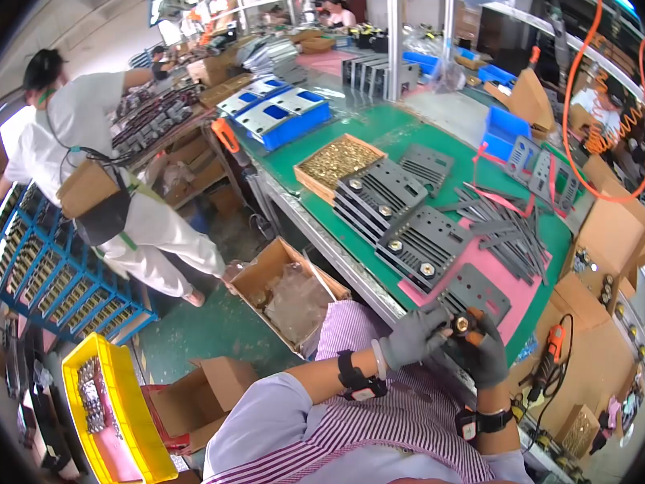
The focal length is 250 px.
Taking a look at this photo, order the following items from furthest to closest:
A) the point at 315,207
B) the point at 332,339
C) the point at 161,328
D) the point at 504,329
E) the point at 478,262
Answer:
the point at 161,328
the point at 315,207
the point at 332,339
the point at 478,262
the point at 504,329

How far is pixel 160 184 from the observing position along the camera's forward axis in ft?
4.165

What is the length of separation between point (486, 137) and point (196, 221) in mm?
1724

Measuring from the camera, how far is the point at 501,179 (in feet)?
2.027

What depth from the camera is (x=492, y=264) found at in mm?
483

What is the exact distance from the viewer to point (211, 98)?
1.142 m

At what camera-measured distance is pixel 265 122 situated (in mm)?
764

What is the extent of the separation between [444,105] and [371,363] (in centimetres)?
107.4

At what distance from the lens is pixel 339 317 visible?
0.606 m

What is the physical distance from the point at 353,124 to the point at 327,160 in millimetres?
427

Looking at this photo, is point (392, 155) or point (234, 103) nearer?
point (392, 155)

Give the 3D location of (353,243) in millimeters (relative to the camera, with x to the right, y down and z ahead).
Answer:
(71, 4, 573)

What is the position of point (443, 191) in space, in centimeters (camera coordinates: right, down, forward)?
(32.9, -13.7, 60.8)

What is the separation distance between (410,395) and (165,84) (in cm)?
340.8

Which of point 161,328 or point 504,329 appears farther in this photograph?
point 161,328

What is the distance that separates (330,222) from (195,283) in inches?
43.44

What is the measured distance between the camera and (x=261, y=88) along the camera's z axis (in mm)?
954

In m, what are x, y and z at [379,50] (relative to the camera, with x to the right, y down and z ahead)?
(0.402, -1.406, 1.379)

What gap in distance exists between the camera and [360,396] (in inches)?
13.84

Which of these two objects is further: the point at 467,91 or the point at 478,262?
the point at 467,91

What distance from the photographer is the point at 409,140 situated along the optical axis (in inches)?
29.29

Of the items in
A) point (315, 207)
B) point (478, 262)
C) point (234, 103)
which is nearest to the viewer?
point (478, 262)

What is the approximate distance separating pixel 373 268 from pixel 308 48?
1939 mm
